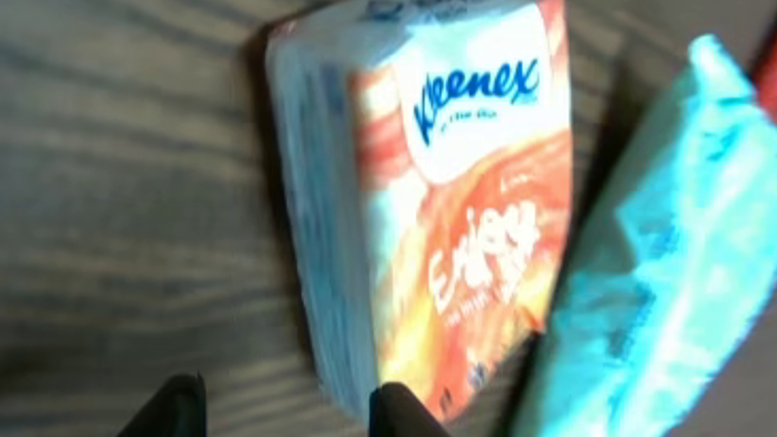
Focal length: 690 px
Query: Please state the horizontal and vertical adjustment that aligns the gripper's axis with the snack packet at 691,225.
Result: 10.7 cm to the right / 2.0 cm down.
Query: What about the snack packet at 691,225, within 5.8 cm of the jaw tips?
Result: No.
